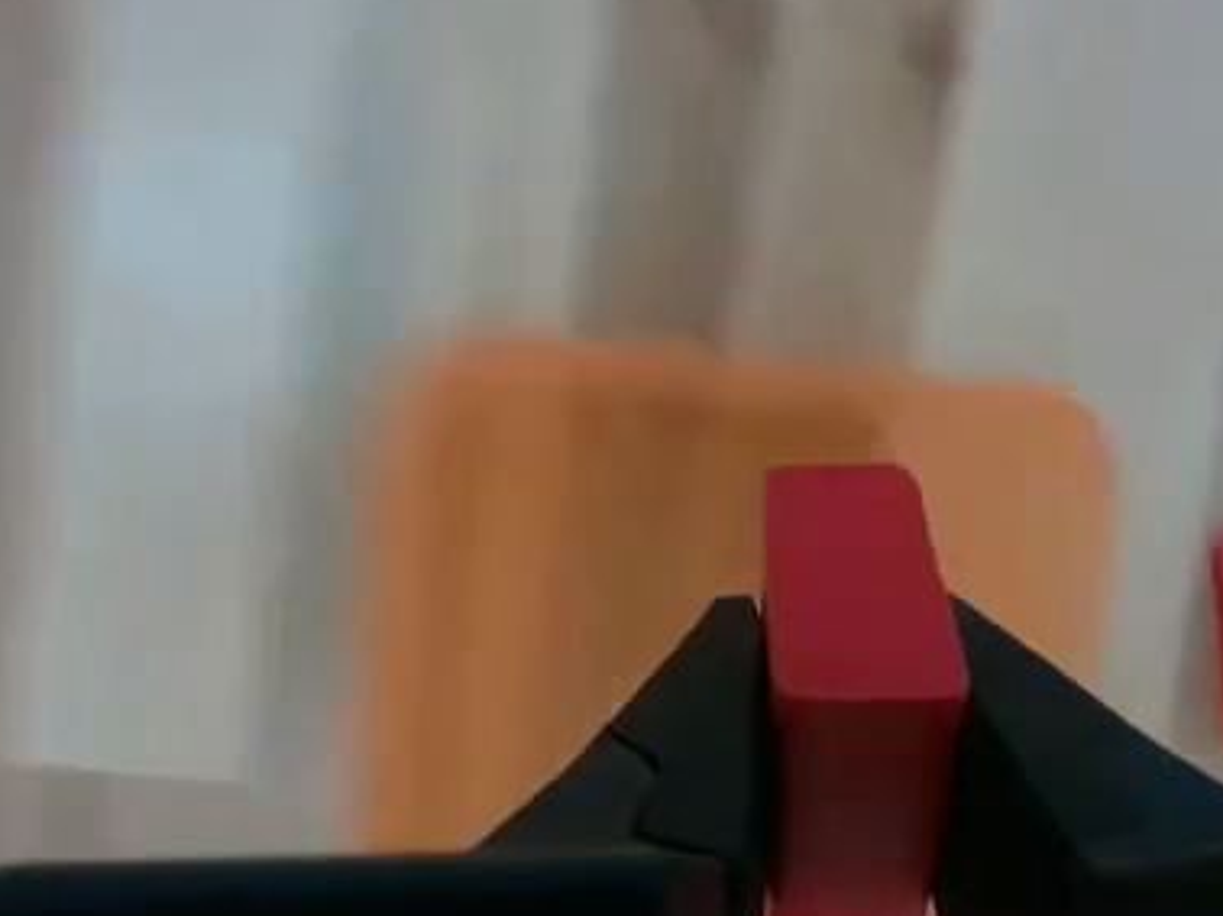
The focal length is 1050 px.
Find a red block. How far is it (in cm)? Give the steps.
Pixel: (862, 636)
Endpoints: (780, 752), (951, 753)
Size in the image = √((951 − 780)² + (753 − 752)²) = 171 px
Physical size ≈ 1.3 cm
Distance = focal length × physical size / size in the image = 1050 × 1.3 / 171 = 8.0 cm
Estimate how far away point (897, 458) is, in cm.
24.2
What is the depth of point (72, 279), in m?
0.19
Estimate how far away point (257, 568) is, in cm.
20.8
